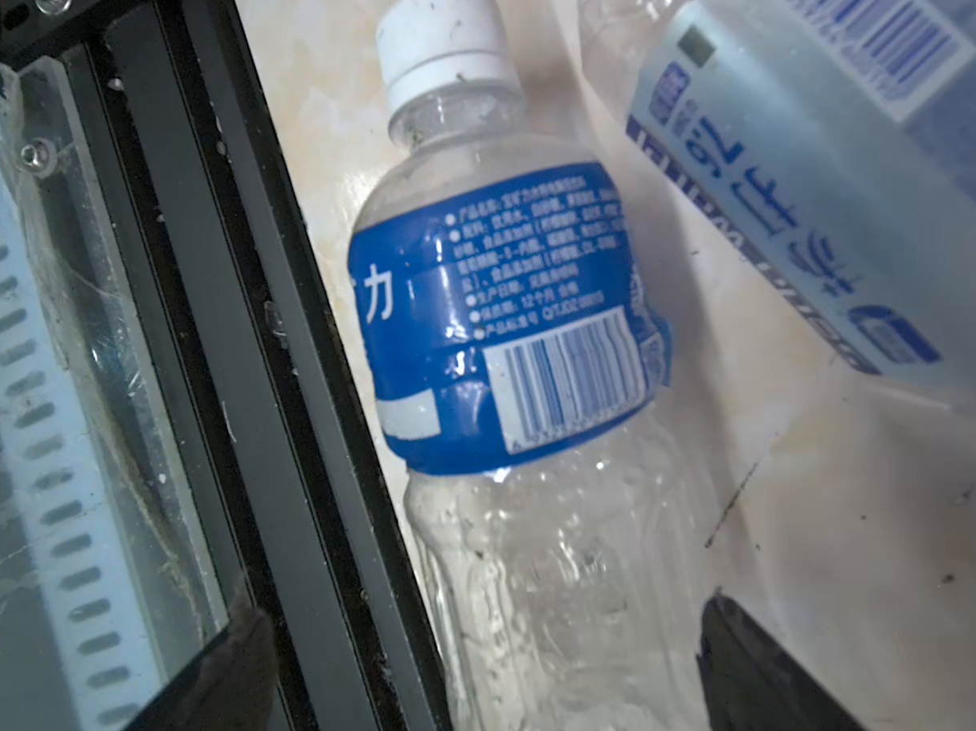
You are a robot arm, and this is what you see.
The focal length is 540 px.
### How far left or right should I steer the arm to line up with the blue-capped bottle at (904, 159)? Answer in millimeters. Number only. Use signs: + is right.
67

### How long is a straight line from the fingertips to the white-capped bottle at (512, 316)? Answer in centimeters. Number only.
5.2

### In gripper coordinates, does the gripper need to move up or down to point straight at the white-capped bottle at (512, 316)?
up

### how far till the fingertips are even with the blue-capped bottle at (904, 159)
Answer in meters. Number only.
0.024

